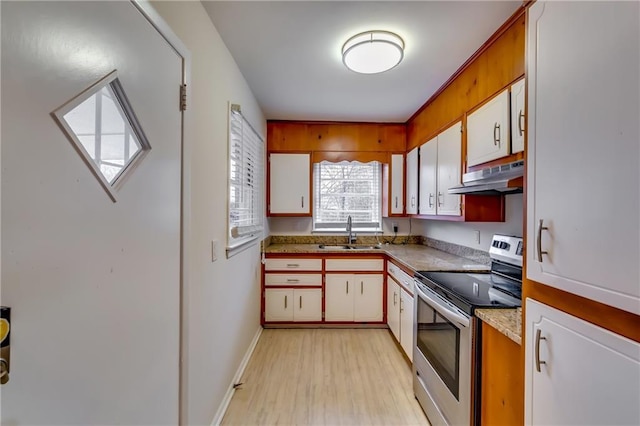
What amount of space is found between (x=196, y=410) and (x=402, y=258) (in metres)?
1.91

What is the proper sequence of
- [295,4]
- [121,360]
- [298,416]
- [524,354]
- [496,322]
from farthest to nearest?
[298,416], [295,4], [496,322], [524,354], [121,360]

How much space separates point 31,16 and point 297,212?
286cm

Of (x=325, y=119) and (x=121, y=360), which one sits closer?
(x=121, y=360)

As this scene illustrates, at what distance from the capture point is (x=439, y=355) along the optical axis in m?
1.62

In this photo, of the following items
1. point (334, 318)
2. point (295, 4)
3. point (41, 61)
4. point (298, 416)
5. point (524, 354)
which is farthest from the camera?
point (334, 318)

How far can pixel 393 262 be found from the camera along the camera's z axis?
280 centimetres

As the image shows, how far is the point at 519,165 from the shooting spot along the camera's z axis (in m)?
1.33

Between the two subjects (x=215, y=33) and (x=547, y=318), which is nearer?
(x=547, y=318)

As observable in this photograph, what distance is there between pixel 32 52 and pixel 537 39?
4.66 ft

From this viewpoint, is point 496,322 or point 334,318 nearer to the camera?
point 496,322

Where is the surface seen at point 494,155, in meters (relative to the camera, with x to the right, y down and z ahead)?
(1.13, -0.37, 1.72)

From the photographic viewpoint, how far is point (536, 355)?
2.93ft

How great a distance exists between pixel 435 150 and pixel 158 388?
2.67 meters

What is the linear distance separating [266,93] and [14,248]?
2390 mm

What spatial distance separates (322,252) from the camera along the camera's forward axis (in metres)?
3.05

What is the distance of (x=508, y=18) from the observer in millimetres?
1546

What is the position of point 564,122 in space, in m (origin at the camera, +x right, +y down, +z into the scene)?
(0.73, -0.27, 0.79)

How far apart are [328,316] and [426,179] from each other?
1861 millimetres

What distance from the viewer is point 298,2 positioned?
144cm

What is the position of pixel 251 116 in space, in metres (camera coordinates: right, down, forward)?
(-0.65, -0.92, 2.53)

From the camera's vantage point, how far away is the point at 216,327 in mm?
1666

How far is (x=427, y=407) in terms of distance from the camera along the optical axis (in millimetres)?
1724
